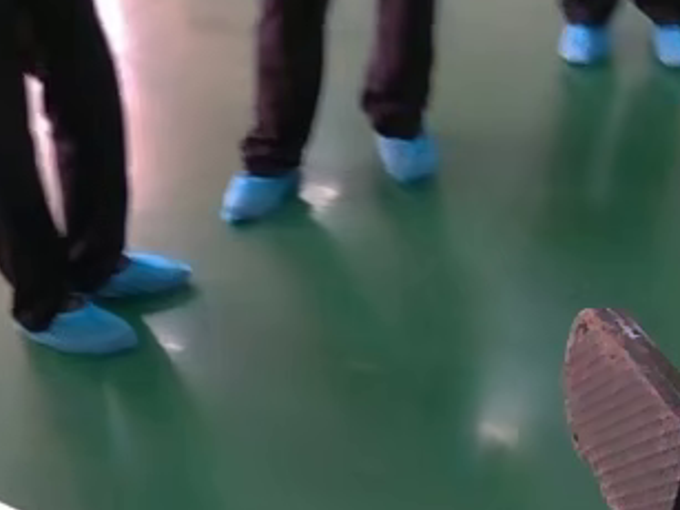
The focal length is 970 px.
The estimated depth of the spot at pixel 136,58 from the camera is 3.18 metres.
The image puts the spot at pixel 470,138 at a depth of 2.47 metres.
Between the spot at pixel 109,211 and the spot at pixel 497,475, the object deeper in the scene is the spot at pixel 109,211.
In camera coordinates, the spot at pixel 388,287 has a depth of 1.98 metres.
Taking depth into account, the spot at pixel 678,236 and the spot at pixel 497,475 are 0.75 metres apart.
